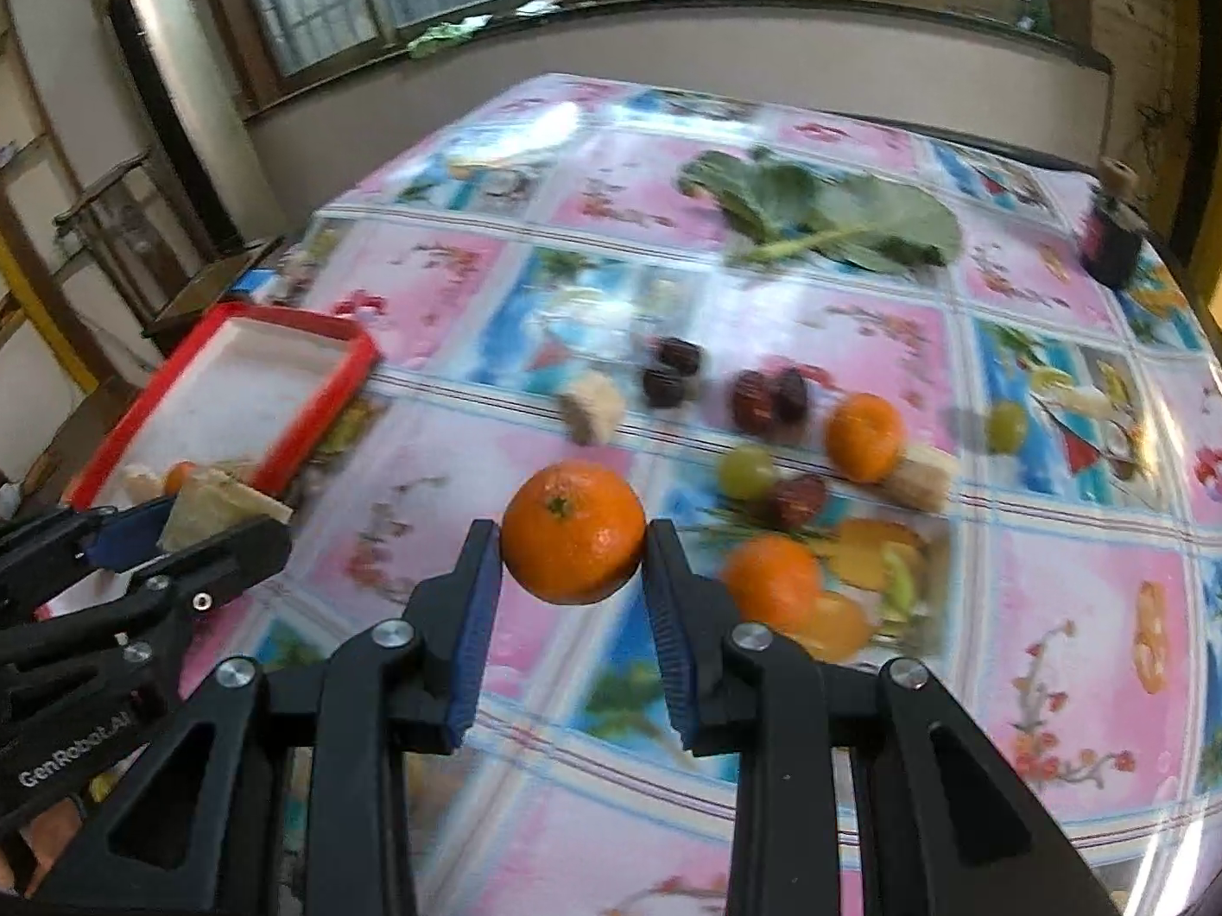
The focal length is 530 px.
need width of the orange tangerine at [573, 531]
1.2 in
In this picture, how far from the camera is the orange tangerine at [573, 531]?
4.3 in
